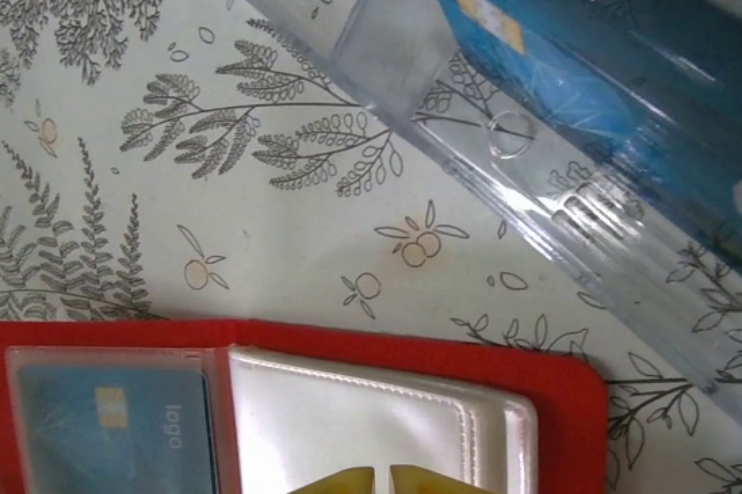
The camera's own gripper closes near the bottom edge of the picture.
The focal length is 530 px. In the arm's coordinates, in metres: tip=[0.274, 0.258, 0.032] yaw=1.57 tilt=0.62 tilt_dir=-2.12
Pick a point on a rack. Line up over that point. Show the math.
Rack: at (536, 169)
Where the gripper would land: (412, 466)
Gap right in the image ≈ 0.021 m
Gap up in the image ≈ 0.056 m
Image right, in the arm's axes = (cos(yaw), sin(yaw)) = (cos(1.57), sin(1.57)) = (0.001, 1.000)
Image up, in the arm's axes = (-sin(yaw), cos(yaw)) = (-1.000, 0.001)
Move = gap right * image right + gap up * image up = 0.021 * (0.001, 1.000) + 0.056 * (-1.000, 0.001) = (-0.056, 0.021) m
Target = tip + move = (0.274, 0.258) + (-0.056, 0.021) = (0.218, 0.279) m
Distance to move = sqrt((-0.056)^2 + 0.021^2) = 0.060 m
Lined up before moving (within 0.02 m)? 0.060 >= 0.02, so no
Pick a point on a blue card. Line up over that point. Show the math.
Blue card: at (115, 468)
Where the gripper would land: (412, 466)
Gap right in the image ≈ -0.081 m
Gap up in the image ≈ -0.015 m
Image right, in the arm's axes = (cos(yaw), sin(yaw)) = (cos(1.57), sin(1.57)) = (0.001, 1.000)
Image up, in the arm's axes = (-sin(yaw), cos(yaw)) = (-1.000, 0.001)
Move = gap right * image right + gap up * image up = -0.081 * (0.001, 1.000) + (-0.015) * (-1.000, 0.001) = (0.015, -0.081) m
Target = tip + move = (0.274, 0.258) + (0.015, -0.081) = (0.289, 0.177) m
Distance to move = sqrt(0.015^2 + (-0.081)^2) = 0.082 m
Lined up before moving (within 0.02 m)? 0.082 >= 0.02, so no
